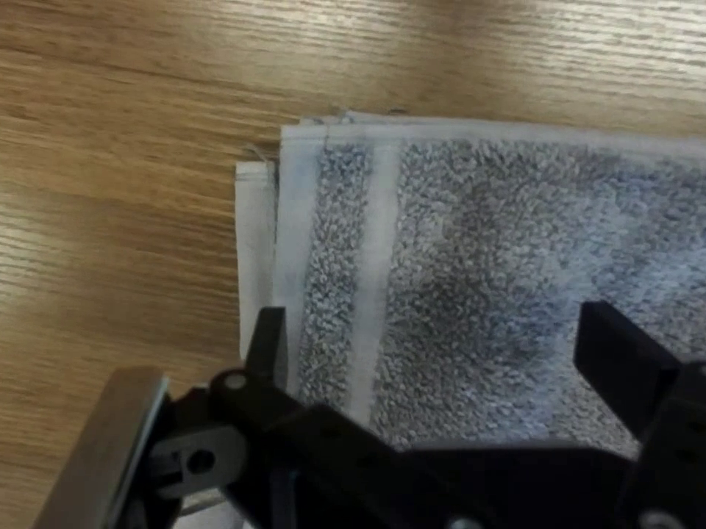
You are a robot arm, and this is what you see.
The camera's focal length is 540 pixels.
How far back from the lens is point (346, 370)?
(1) 18 centimeters (2) 9 centimeters (3) 38 centimeters
1
How far back from the lens is point (16, 416)?
(1) 3 centimeters (2) 5 centimeters (3) 10 centimeters (4) 21 centimeters
4
How far back from the lens is point (606, 185)?
(1) 5 centimeters (2) 9 centimeters (3) 17 centimeters (4) 3 centimeters
3
How far back from the lens is point (121, 450)?
(1) 14 centimeters (2) 23 centimeters (3) 9 centimeters (4) 6 centimeters
3
